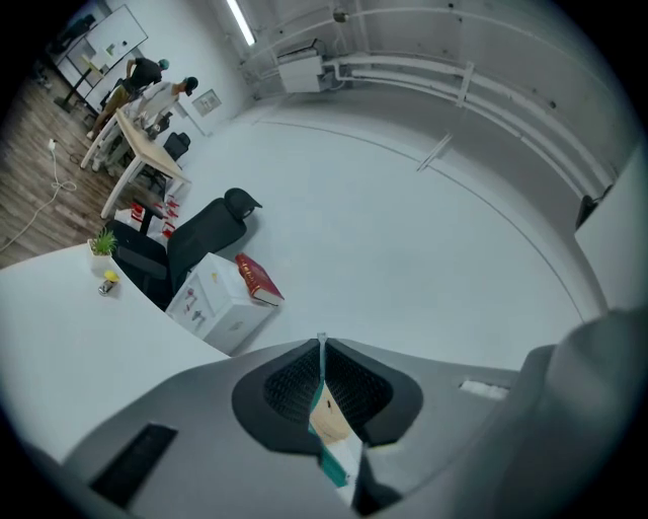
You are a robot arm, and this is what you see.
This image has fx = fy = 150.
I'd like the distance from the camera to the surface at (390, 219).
about 78.8 cm

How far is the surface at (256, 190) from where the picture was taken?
about 118.0 cm

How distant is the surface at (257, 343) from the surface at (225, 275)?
about 40.4 cm

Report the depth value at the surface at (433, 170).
about 83.5 cm

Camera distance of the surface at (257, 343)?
about 72.0 cm

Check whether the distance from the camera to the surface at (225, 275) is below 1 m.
yes

